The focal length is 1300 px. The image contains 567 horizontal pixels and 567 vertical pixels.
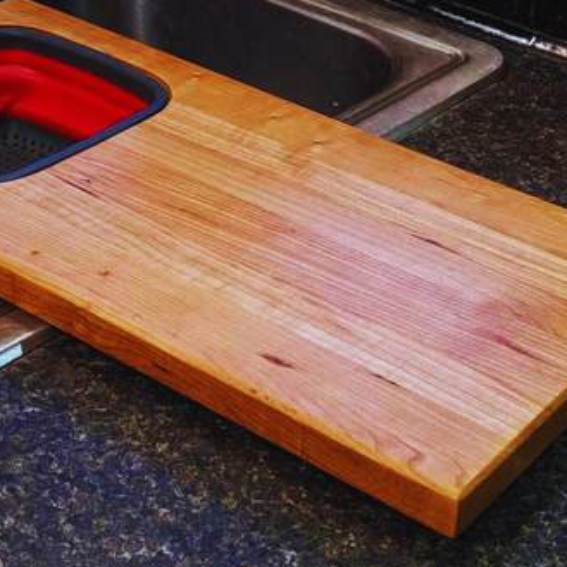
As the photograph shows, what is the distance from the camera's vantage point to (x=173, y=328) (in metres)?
0.67

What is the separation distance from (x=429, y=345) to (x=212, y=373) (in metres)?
0.11

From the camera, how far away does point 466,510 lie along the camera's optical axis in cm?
59

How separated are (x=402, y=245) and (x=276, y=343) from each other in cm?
12

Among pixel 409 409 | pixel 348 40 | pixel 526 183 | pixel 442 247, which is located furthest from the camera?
pixel 348 40

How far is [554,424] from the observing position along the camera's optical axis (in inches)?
25.3

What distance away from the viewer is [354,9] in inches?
43.5

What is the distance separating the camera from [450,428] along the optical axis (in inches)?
24.3

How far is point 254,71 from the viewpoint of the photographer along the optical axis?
3.84 ft

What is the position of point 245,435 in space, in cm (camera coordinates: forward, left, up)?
(69, 2, -8)

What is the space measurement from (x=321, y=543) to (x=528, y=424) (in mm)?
113

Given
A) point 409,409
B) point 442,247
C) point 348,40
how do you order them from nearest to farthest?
point 409,409
point 442,247
point 348,40

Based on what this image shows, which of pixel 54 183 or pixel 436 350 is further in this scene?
pixel 54 183

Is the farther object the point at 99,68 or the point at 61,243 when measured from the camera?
the point at 99,68

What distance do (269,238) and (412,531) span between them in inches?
7.6

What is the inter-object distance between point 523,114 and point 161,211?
0.34 meters

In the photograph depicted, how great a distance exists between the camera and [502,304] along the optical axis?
2.29 feet

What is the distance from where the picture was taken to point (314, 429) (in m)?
0.62

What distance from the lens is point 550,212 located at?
0.78 metres

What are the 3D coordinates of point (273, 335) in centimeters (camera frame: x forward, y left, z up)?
(67, 1, -3)

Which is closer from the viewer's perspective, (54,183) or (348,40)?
(54,183)

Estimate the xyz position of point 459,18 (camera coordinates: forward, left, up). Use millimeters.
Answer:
(1107, -149, 226)

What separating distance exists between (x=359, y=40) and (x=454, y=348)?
481 millimetres
